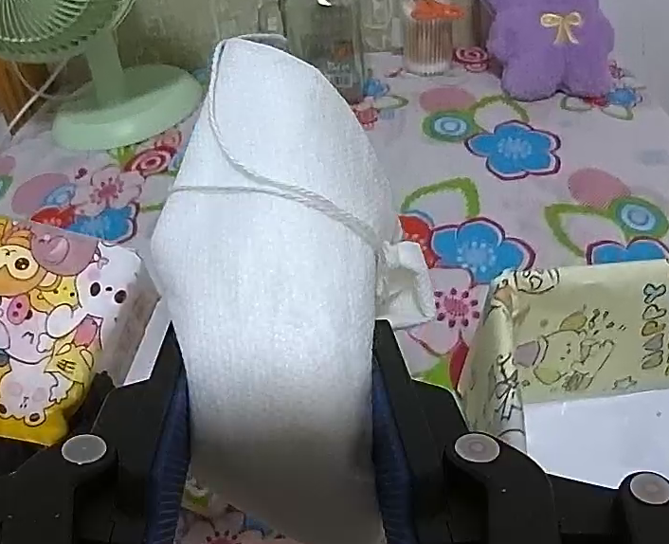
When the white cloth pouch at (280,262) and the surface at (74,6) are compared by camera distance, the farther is the surface at (74,6).
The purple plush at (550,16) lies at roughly 0.50 metres from the camera.
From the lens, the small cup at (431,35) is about 0.57 metres away.
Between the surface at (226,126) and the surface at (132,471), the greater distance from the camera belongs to the surface at (226,126).
